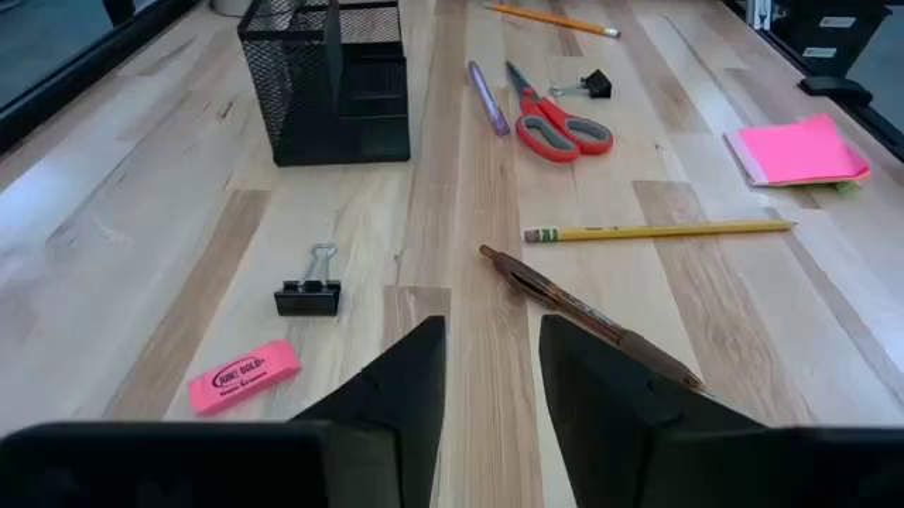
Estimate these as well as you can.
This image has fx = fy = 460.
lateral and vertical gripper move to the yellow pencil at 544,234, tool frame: right: 0.05 metres and down: 0.03 metres
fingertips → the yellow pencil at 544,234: 0.20 metres
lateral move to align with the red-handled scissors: right: 0.08 metres
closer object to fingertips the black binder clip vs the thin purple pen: the black binder clip
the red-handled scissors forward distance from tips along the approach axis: 0.30 metres
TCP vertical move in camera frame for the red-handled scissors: up
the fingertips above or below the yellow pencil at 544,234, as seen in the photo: below
